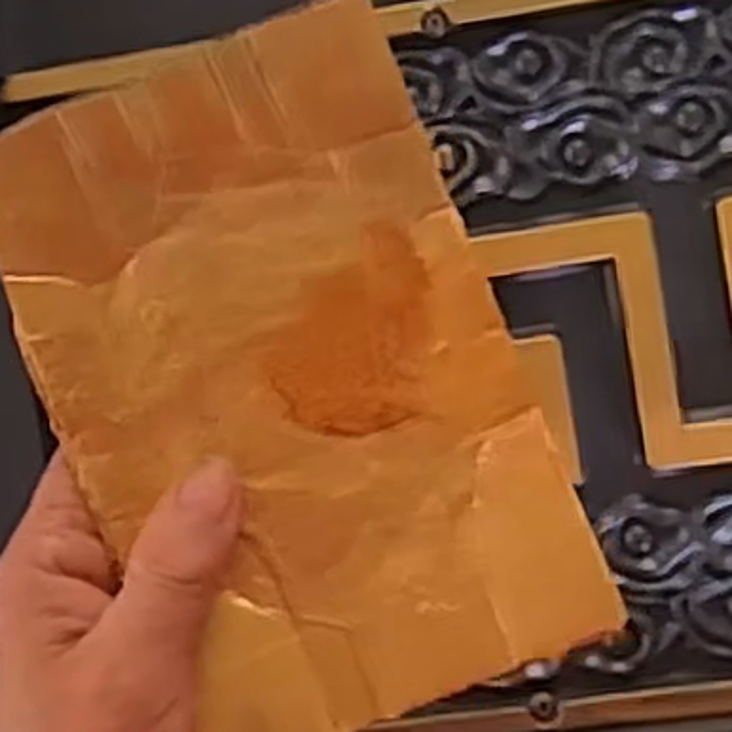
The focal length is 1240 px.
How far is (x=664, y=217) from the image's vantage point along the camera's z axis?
45.0 centimetres

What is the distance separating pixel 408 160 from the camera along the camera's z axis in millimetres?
306

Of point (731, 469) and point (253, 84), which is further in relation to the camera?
point (731, 469)

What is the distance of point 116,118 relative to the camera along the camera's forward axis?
29.9 centimetres

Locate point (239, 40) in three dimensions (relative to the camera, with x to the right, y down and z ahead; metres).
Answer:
(-0.030, -0.079, 0.295)

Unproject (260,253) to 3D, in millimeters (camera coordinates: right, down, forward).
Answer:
(-27, -29, 311)

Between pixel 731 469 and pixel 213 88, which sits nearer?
pixel 213 88

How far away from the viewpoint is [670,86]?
448mm

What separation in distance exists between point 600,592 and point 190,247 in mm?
131

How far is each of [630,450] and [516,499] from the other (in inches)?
6.49

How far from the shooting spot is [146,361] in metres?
0.311

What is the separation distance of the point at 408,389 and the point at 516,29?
0.192m

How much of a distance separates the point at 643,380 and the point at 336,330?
174mm

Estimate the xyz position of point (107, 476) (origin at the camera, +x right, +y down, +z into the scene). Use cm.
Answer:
(-6.5, 2.8, 31.2)

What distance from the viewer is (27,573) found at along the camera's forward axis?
30.0cm

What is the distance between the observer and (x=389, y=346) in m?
0.313

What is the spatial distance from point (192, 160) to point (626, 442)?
22.6cm

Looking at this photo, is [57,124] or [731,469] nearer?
[57,124]

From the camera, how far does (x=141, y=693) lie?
0.944ft

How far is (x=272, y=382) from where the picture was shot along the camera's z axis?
1.030 ft

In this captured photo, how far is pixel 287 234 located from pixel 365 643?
0.104m
